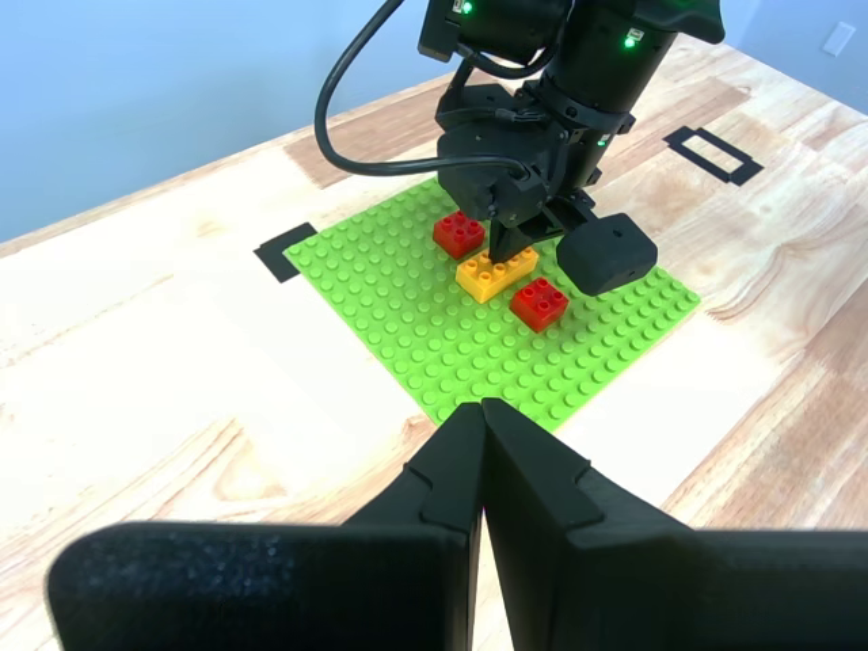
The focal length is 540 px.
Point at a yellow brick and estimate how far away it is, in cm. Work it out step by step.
Pixel: (483, 278)
Endpoints: (464, 288), (528, 247)
Span in pixels = sqrt((528 - 464)**2 + (288 - 247)**2) = 76 px
Physical span ~ 6.4 cm
Distance = focal length * physical span / span in pixels = 540 * 6.4 / 76 = 45.5 cm
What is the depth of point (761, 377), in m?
0.41
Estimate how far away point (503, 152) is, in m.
0.33
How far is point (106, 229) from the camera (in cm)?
44.8
